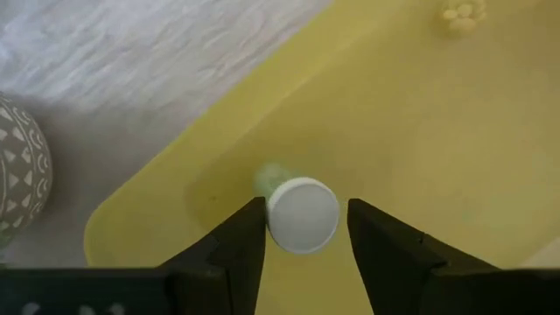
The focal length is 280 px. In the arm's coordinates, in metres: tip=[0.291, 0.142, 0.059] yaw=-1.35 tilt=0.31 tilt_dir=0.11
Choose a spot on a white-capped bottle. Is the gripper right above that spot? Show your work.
White-capped bottle: at (301, 214)
Where the gripper would land: (308, 209)
Error right in the image ≈ -0.004 m
Error up in the image ≈ 0.001 m
Image right, in the arm's axes = (cos(yaw), sin(yaw)) = (cos(-1.35), sin(-1.35)) = (0.219, -0.976)
Image up, in the arm's axes = (-sin(yaw), cos(yaw)) = (0.976, 0.219)
Move = error right × image right + error up × image up = -0.004 × (0.219, -0.976) + 0.001 × (0.976, 0.219) = (0.000, 0.004) m
Goal = tip + move = (0.291, 0.142) + (0.000, 0.004) = (0.291, 0.146) m
Length of the move = √(0.000² + 0.004²) = 0.004 m
Lined up (within 0.02 m)? 0.004 < 0.02, so yes
